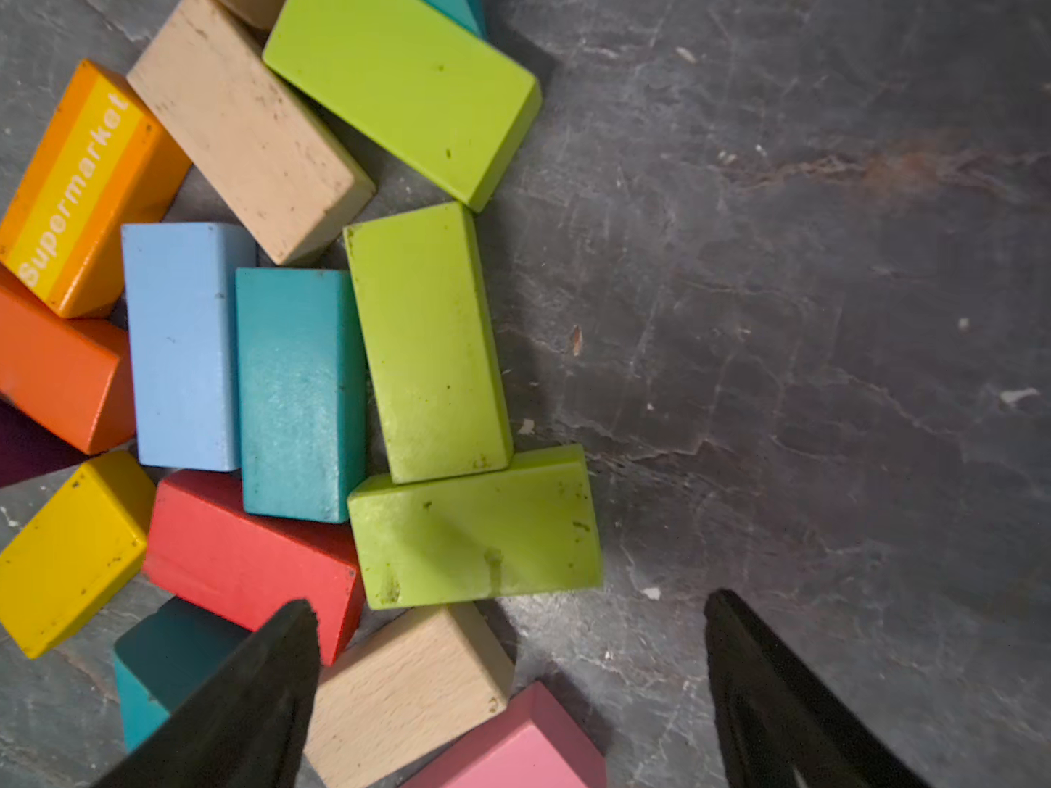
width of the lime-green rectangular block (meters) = 0.03
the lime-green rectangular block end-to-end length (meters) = 0.06
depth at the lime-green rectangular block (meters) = 0.12
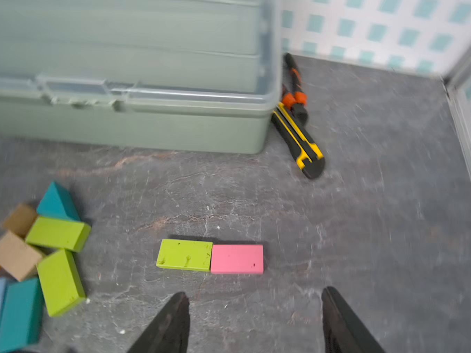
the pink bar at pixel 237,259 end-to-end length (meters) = 0.06
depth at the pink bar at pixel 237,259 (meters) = 0.27
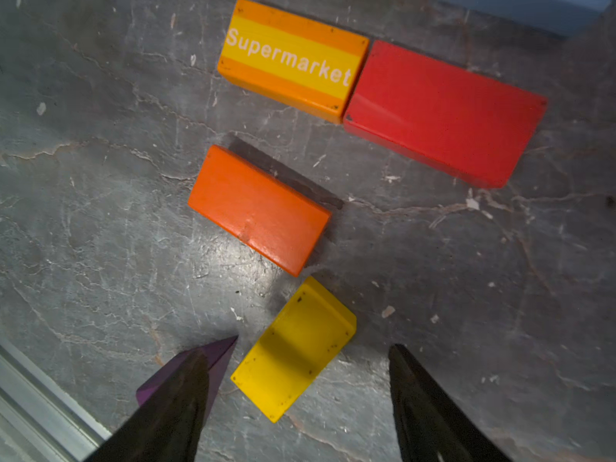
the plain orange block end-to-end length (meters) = 0.06
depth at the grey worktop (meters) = 0.16
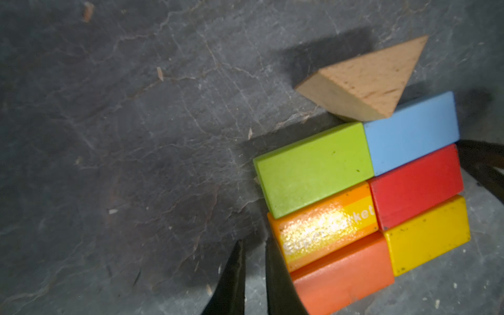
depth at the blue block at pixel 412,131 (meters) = 0.10
